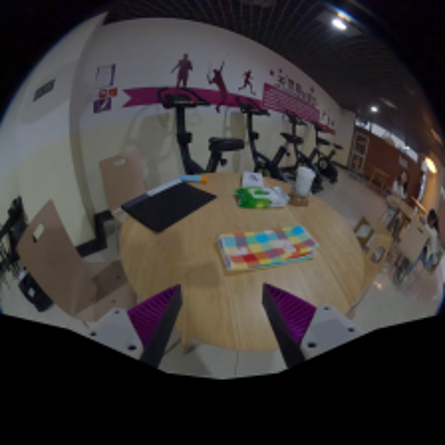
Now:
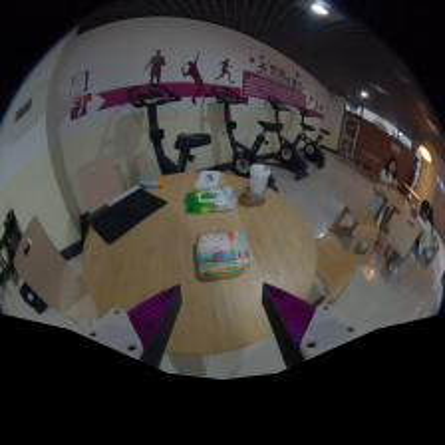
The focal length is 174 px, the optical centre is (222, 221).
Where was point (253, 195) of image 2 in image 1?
[298, 195]
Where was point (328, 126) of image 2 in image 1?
[340, 141]
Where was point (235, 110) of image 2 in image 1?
[256, 121]
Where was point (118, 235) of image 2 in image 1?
[168, 224]
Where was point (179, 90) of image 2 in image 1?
[206, 96]
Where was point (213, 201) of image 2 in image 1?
[268, 197]
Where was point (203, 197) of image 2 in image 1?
[257, 193]
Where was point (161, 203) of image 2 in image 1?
[211, 197]
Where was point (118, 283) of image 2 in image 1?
[177, 275]
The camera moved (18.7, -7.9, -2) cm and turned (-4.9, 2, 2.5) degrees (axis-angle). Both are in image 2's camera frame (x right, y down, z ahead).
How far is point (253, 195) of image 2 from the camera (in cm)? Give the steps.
Match in image 1: (298, 195)
Lens distortion: too large to triangulate
Depth by eye ≈ 76.2 cm
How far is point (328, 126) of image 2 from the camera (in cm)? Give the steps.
Match in image 1: (340, 141)
Lens distortion: too large to triangulate
Depth by eye ≈ 531.1 cm
